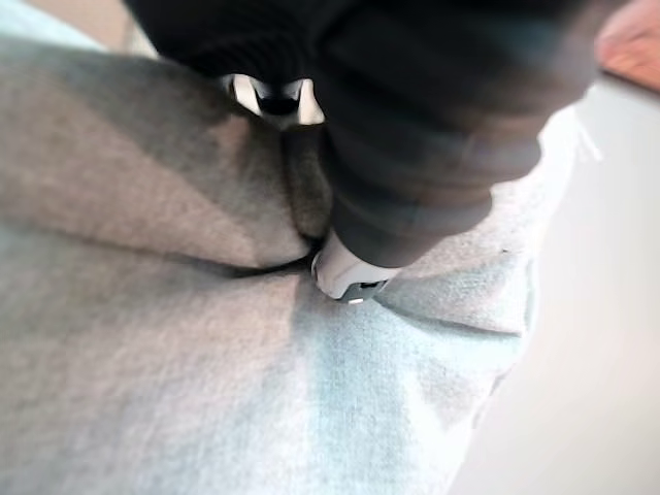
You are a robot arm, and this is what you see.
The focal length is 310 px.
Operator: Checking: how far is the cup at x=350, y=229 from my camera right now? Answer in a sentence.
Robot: This photo doesn't show any cup.
Operator: Locate a cushion and estimate the distance from the camera (cm).
Robot: x=155, y=339, 8.5 centimetres
Operator: The spot at x=336, y=164 — depth? Tell me briefly.
Robot: About 6.8 centimetres from the camera.
